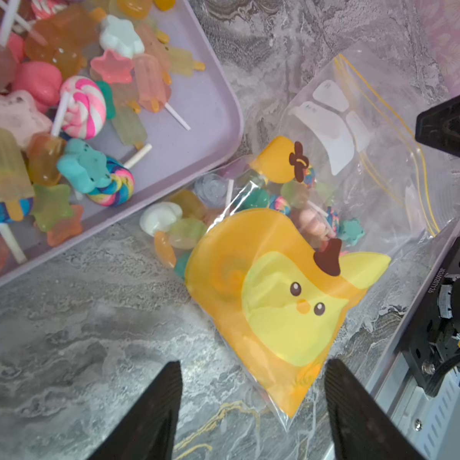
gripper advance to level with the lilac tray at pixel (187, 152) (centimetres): 11.2
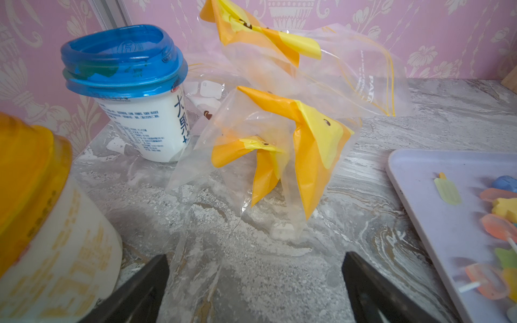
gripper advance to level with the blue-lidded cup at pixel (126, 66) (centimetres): 9.2
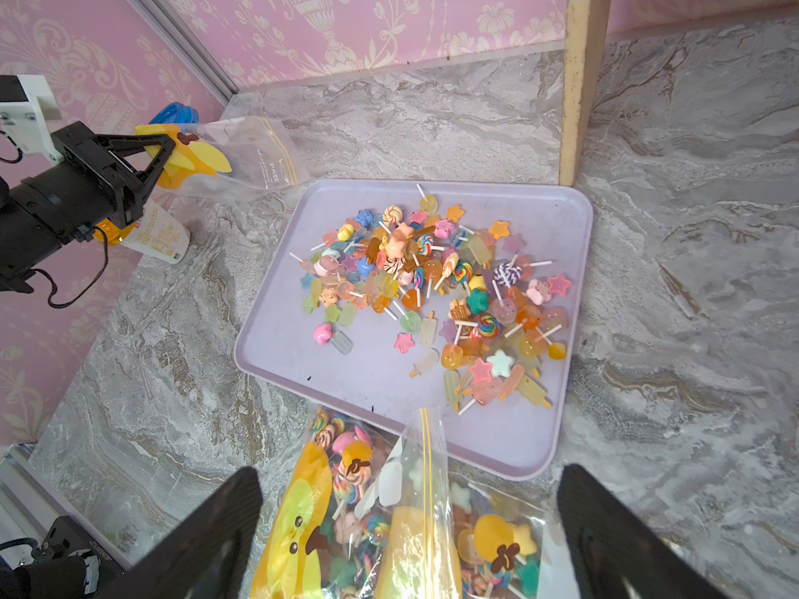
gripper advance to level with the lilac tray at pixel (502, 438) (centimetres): 14.9
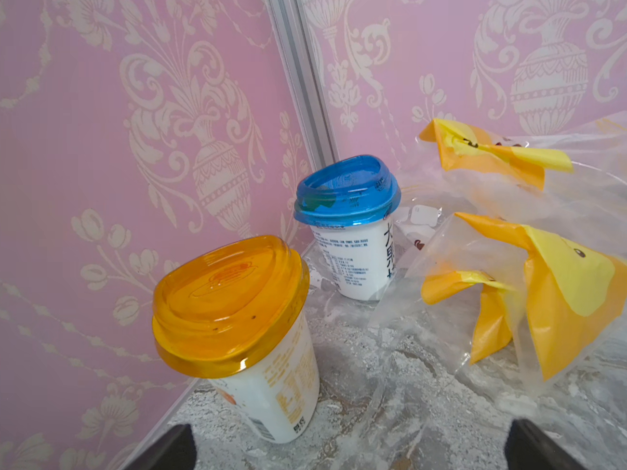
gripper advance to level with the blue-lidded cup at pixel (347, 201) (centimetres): 19.0
